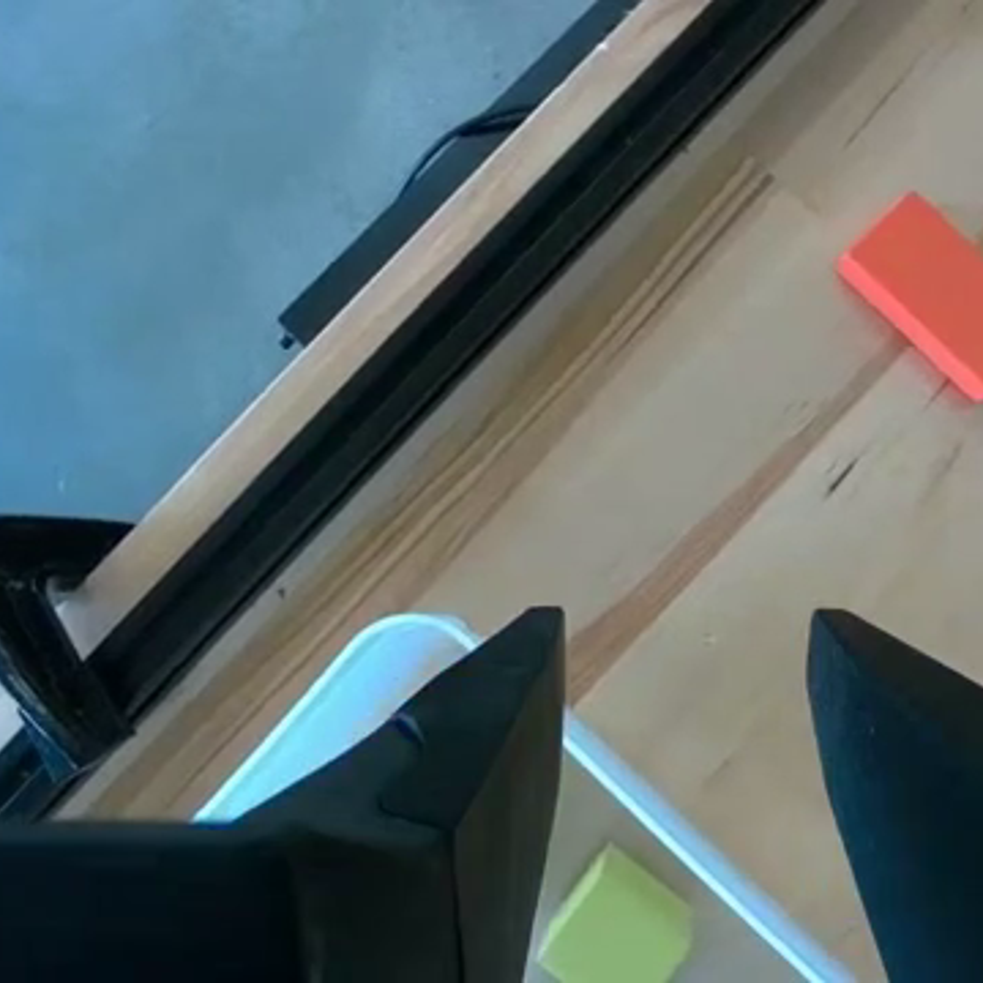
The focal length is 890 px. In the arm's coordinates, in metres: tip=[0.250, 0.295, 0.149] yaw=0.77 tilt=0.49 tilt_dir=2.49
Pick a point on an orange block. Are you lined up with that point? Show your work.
Orange block: pixel (916, 268)
Going straight down, the gripper lands at: (700, 633)
Gap right in the picture ≈ 0.066 m
Gap up in the picture ≈ 0.106 m
Picture right, in the arm's axes = (cos(yaw), sin(yaw)) = (cos(0.77), sin(0.77)) = (0.718, 0.696)
Picture up, in the arm's axes = (-sin(yaw), cos(yaw)) = (-0.696, 0.718)
Move = gap right × picture right + gap up × picture up = 0.066 × (0.718, 0.696) + 0.106 × (-0.696, 0.718) = (-0.026, 0.122) m
Target = tip + move = (0.250, 0.295) + (-0.026, 0.122) = (0.224, 0.417) m
Length of the move = √((-0.026)² + 0.122²) = 0.125 m
Lined up (within 0.02 m)? 0.125 ≥ 0.02, so no
